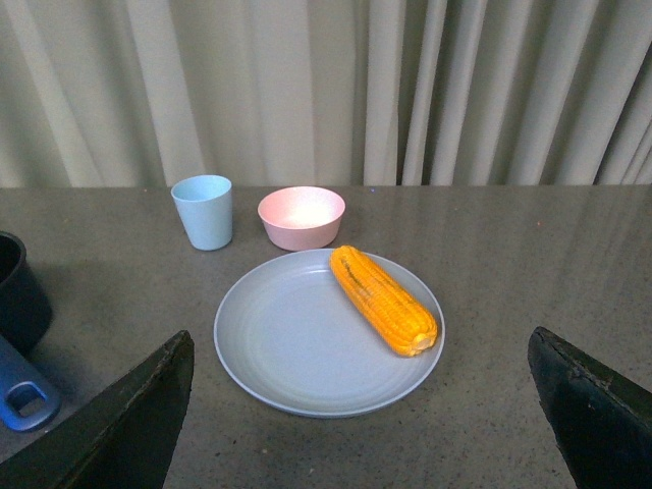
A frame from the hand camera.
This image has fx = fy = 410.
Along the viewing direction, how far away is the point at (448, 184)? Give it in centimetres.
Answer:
about 72.8 centimeters
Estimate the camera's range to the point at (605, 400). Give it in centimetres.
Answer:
about 7.5 centimeters
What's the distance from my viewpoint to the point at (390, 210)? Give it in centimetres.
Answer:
about 65.1 centimeters
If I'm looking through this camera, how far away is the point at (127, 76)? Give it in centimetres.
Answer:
about 64.6 centimeters
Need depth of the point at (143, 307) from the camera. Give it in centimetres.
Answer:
about 46.0 centimeters
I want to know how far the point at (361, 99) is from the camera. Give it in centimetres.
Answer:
about 66.4 centimeters
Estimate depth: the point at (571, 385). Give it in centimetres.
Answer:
about 8.4 centimeters
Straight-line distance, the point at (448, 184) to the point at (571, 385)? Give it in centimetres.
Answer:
about 68.2 centimeters
